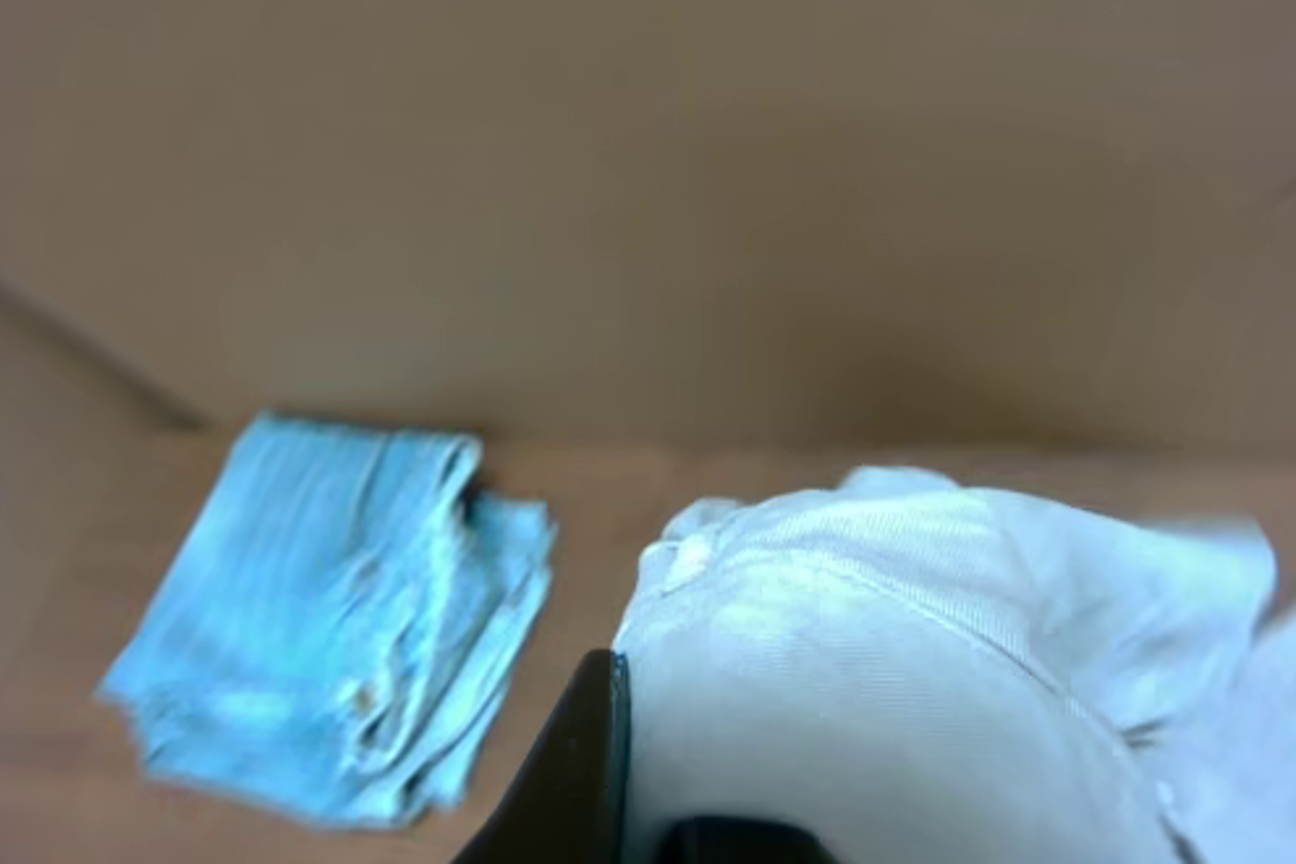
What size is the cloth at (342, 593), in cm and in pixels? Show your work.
Actual span: about 25.6 cm
Edge pixels: (256, 802), (409, 432)
Apparent span = sqrt((409 - 256)^2 + (802 - 432)^2) = 400 px
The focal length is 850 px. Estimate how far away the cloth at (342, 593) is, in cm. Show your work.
Distance from the camera = focal length * actual span / apparent span = 850 * 25.6 / 400 = 54.4 cm
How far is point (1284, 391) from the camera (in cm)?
45.0
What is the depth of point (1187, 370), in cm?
44.6
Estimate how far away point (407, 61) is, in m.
0.34
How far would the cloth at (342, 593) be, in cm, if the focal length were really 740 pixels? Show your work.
Distance from the camera = focal length * actual span / apparent span = 740 * 25.6 / 400 = 47.4 cm
